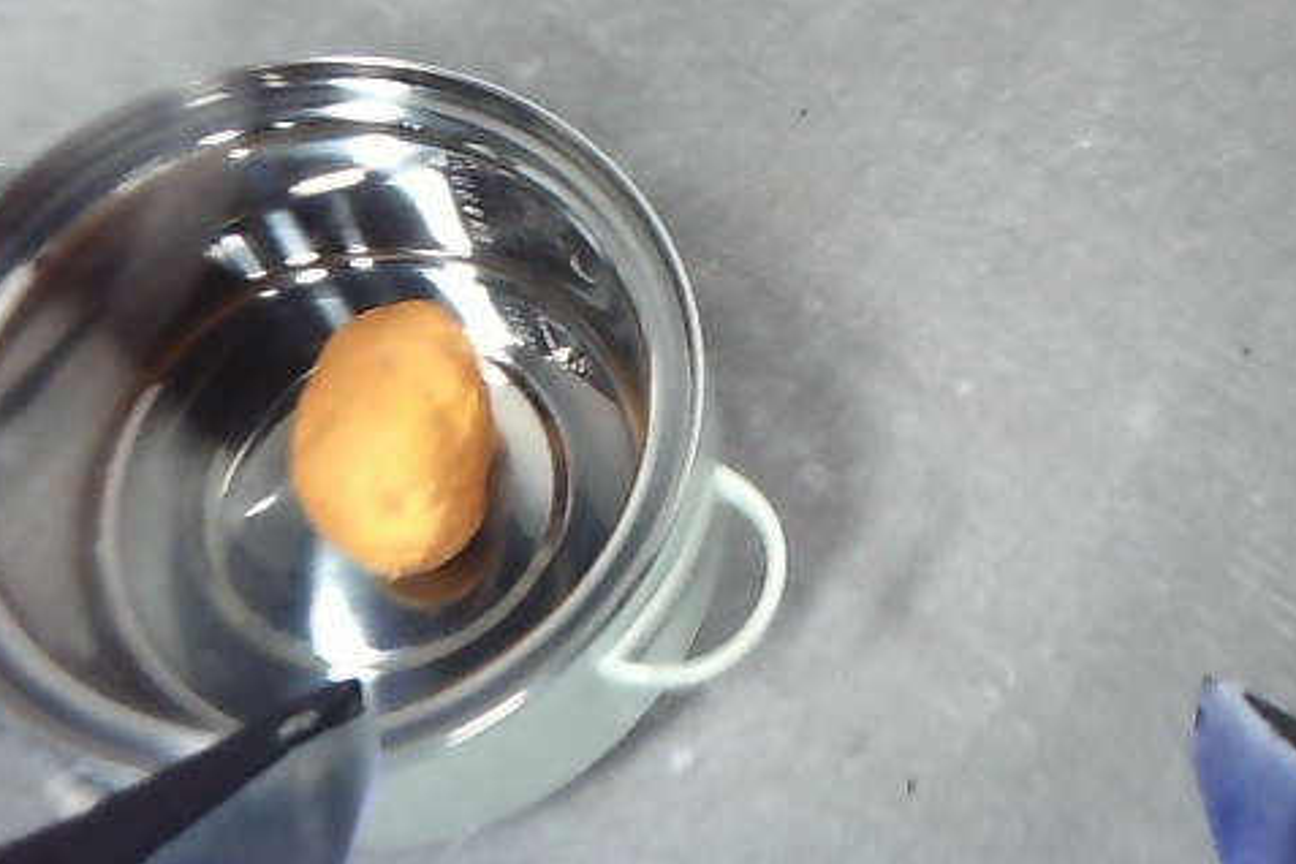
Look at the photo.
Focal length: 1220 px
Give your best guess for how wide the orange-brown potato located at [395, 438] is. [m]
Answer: Approximately 0.06 m
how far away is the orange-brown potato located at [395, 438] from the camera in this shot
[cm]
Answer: Approximately 39 cm
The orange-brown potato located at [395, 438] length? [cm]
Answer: Approximately 9 cm
